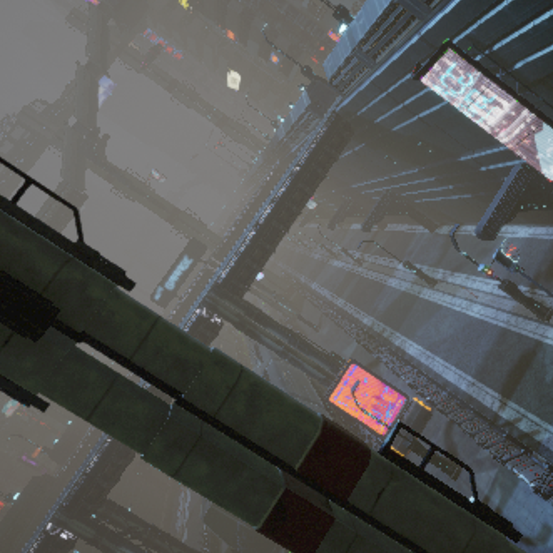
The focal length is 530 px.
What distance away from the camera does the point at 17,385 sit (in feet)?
32.1

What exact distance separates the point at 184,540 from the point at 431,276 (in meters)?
33.5

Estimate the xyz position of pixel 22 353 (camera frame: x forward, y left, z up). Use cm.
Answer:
(944, 415, -118)

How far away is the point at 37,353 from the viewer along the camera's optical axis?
9473mm

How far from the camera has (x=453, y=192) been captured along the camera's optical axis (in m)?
30.5

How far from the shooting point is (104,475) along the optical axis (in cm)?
3095

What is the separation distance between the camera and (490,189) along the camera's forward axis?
86.6ft

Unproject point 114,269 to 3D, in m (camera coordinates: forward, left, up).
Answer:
(9.80, 2.83, 0.19)

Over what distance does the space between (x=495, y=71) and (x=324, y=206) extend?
4968 centimetres

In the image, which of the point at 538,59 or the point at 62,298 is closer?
the point at 62,298

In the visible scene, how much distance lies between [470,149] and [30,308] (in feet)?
68.0

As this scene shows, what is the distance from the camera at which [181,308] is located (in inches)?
2365

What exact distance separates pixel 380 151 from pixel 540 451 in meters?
19.4

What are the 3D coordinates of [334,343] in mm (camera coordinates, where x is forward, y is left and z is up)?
(45747, -5076, -5280)

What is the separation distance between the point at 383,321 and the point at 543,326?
54.7 ft

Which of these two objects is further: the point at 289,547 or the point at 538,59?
the point at 538,59

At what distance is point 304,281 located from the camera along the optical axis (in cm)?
7035

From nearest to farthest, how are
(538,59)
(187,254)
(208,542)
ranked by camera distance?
(538,59) → (208,542) → (187,254)

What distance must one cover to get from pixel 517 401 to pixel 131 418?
680 inches

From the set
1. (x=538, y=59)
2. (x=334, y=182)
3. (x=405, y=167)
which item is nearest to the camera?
(x=538, y=59)

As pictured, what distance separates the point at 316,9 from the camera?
161 feet

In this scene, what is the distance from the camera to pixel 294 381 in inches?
1458

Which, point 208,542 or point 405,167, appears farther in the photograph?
point 208,542
